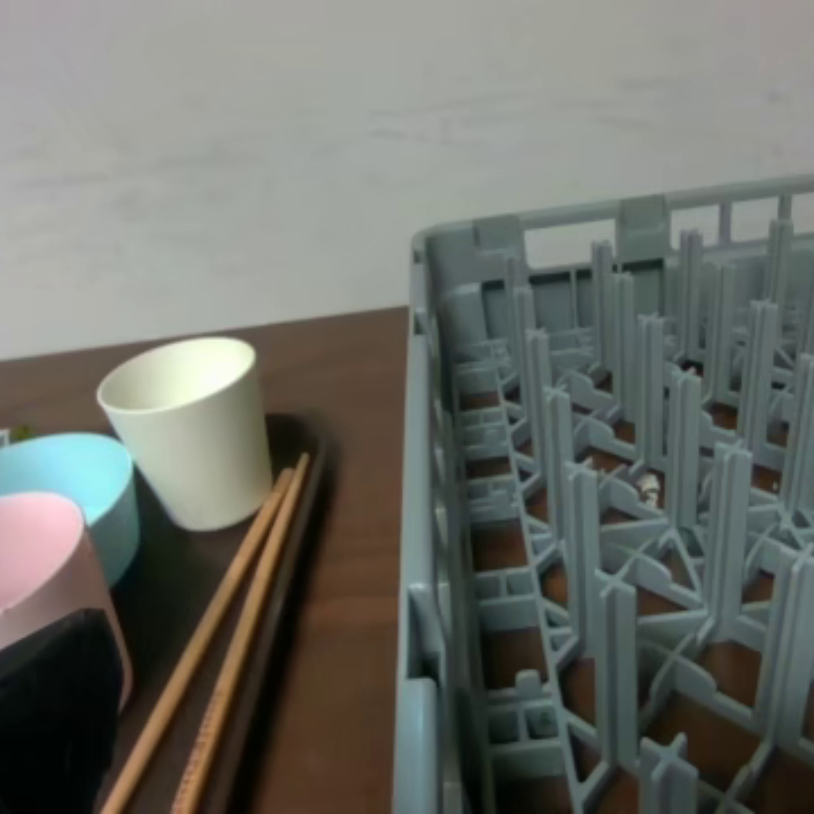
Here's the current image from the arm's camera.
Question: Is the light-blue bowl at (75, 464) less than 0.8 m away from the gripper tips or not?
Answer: yes

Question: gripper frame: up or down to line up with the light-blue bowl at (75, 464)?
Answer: down

